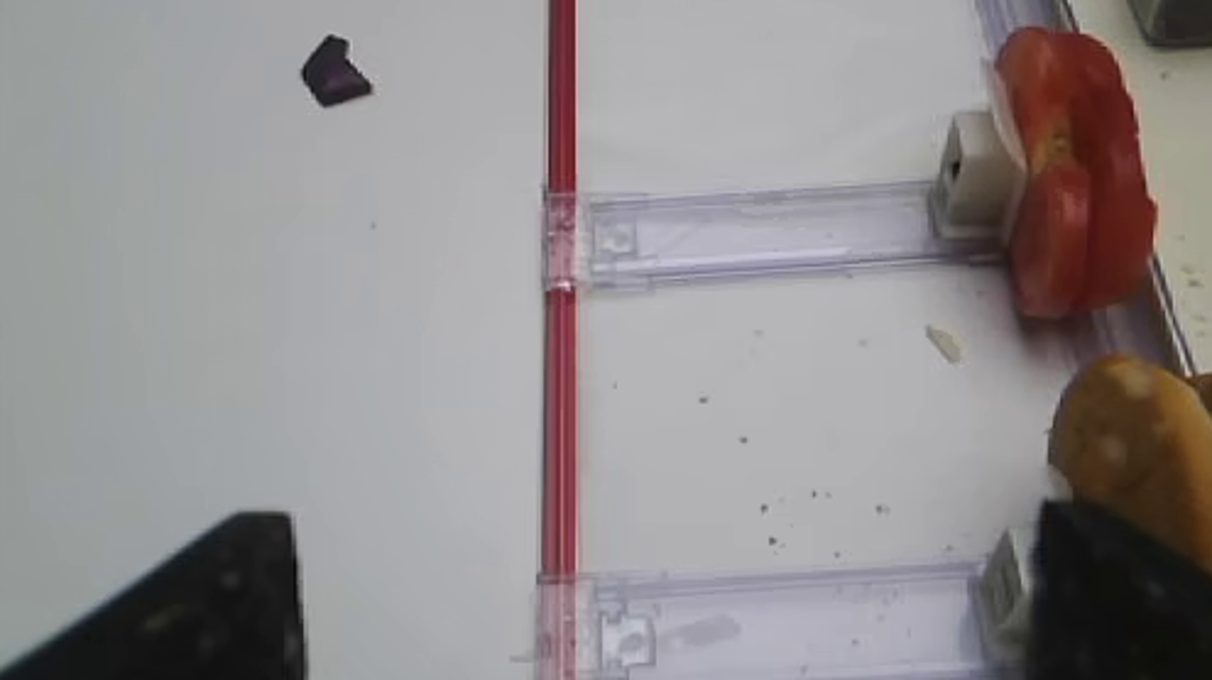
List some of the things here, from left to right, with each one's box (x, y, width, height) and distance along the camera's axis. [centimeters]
clear plastic bracket: [544, 181, 457, 110], 40.9 cm
red tomato slice: [1009, 159, 83, 159], 34.3 cm

